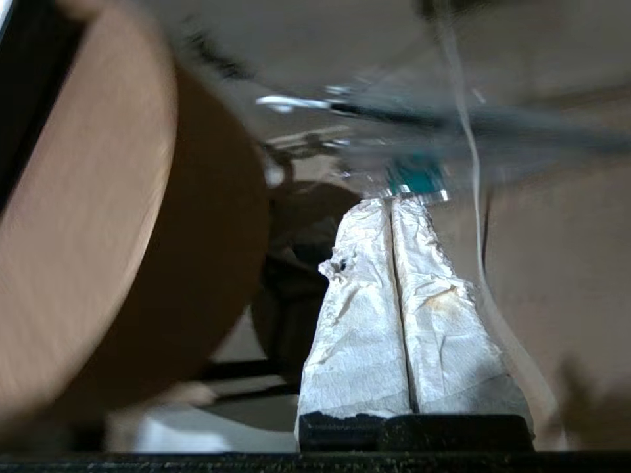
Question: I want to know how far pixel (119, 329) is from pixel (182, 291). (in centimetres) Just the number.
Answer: 5.4

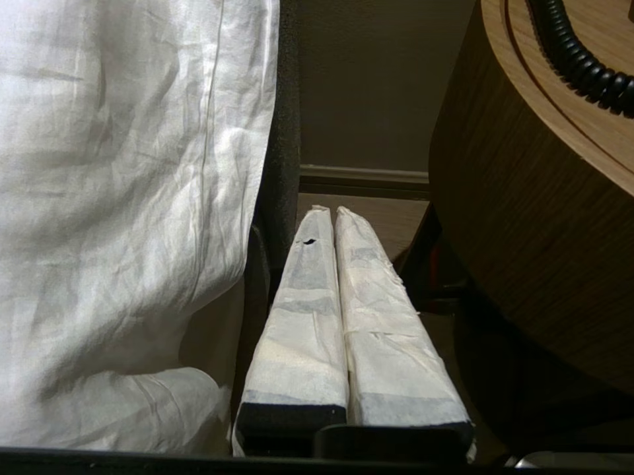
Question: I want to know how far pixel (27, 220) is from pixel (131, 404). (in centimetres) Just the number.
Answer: 9.2

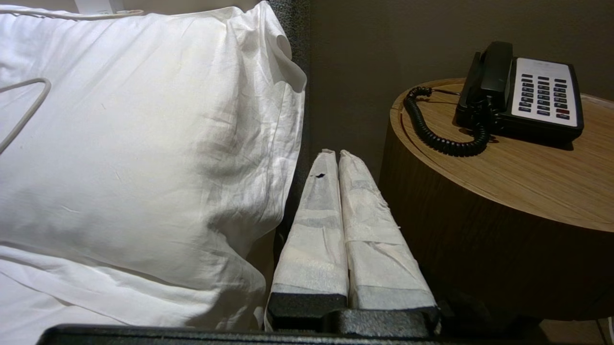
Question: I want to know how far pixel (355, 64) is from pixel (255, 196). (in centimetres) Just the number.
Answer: 48.1

